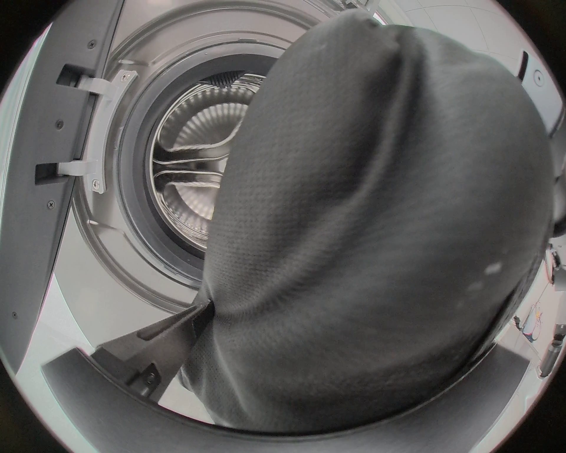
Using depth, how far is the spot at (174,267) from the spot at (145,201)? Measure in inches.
4 in
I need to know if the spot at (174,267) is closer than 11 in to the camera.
yes
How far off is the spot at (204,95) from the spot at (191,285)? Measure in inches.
18 in
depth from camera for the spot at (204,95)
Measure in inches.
12 in
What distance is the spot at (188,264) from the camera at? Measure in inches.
7 in
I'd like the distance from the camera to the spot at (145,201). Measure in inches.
6 in
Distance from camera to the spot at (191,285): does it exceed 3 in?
yes
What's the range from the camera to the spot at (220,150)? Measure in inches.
14 in
